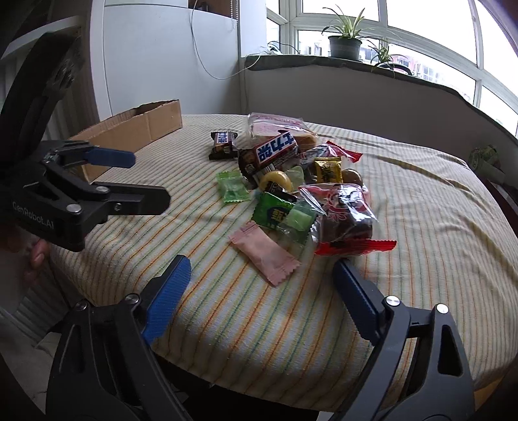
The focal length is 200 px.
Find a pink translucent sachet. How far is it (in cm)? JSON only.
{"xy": [275, 263], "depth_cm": 11.7}
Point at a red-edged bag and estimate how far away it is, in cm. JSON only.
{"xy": [346, 220], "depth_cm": 11.0}
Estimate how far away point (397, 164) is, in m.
0.24
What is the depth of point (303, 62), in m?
0.62
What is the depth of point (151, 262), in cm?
11.8
